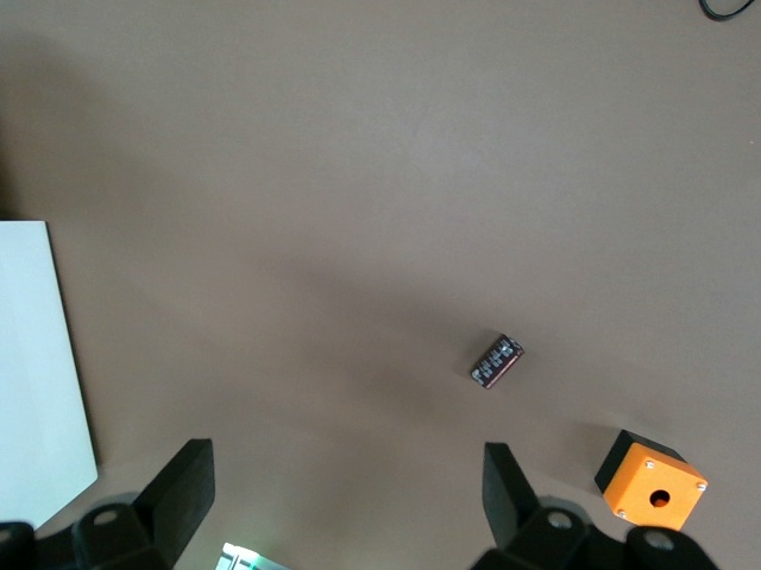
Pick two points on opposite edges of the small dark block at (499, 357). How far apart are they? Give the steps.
Real size ≈ 6.5 cm
Edge pixels: (478, 381), (515, 341)
Size in the image = √((515 - 478)² + (381 - 341)²) = 54 px
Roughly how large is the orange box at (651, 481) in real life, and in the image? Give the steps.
Real size ≈ 9.7 cm
Edge pixels: (629, 521), (670, 448)
Size in the image = √((670 - 629)² + (521 - 448)²) = 84 px
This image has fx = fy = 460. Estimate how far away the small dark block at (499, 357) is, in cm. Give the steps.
Distance from the camera = focal length × real size / size in the image = 460 × 6.5 / 54 = 55.4 cm
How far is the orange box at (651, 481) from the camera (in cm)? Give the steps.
Distance from the camera = focal length × real size / size in the image = 460 × 9.7 / 84 = 53.1 cm
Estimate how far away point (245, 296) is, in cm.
56.9
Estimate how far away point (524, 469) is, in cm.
57.2
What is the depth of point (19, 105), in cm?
55.4
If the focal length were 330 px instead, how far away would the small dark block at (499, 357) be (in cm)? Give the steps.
Distance from the camera = focal length × real size / size in the image = 330 × 6.5 / 54 = 39.7 cm
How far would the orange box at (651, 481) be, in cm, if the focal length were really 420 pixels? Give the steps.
Distance from the camera = focal length × real size / size in the image = 420 × 9.7 / 84 = 48.5 cm
